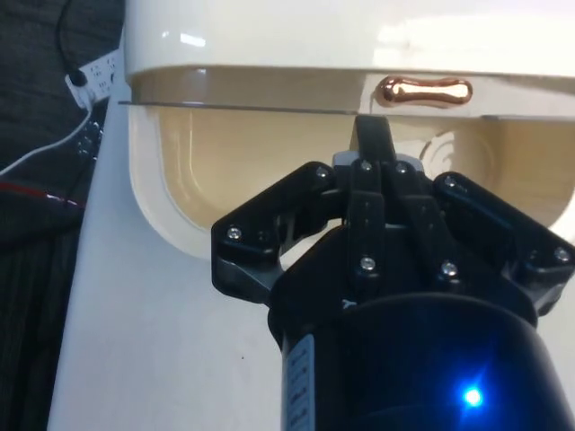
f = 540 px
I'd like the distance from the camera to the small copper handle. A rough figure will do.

roughly 271 millimetres

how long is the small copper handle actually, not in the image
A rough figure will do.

roughly 47 millimetres

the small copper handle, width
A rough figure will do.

roughly 13 millimetres

